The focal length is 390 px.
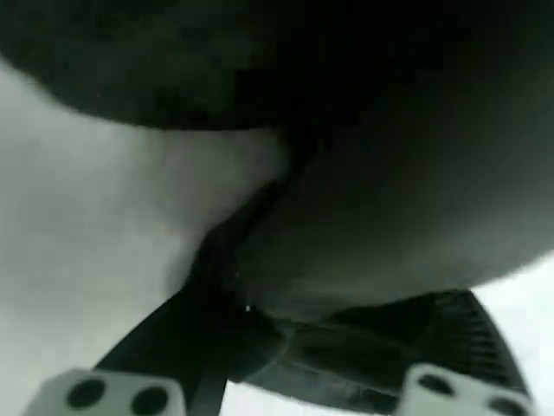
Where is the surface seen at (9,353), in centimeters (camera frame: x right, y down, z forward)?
(-9.0, 4.7, 12.7)

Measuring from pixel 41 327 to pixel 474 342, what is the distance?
0.126 metres

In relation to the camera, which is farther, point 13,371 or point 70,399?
point 13,371

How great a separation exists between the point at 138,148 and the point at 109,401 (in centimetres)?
6.7

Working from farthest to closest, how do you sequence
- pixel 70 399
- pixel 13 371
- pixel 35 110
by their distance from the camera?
pixel 13 371 > pixel 35 110 > pixel 70 399

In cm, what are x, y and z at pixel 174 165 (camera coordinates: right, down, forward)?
(-3.2, -1.2, 11.3)

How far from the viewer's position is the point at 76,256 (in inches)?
4.68

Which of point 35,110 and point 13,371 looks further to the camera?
point 13,371

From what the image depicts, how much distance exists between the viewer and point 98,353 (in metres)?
0.128

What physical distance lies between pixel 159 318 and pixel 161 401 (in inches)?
1.07

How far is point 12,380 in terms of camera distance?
0.130m

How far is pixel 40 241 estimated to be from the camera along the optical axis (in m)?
0.117

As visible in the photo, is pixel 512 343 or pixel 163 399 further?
pixel 512 343

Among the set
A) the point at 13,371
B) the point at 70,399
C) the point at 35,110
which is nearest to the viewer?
the point at 70,399

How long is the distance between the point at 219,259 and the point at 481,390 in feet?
0.251

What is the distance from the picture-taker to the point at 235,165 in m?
0.113

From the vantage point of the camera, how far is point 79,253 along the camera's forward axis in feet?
0.389

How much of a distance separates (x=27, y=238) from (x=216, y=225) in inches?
2.22

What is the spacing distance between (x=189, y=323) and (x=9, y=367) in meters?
0.079

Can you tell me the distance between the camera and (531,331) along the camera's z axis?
0.131m

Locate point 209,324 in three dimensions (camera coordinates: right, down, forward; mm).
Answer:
(-19, 29, 96)

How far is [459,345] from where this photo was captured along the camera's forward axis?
0.087 m

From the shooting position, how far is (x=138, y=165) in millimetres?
112
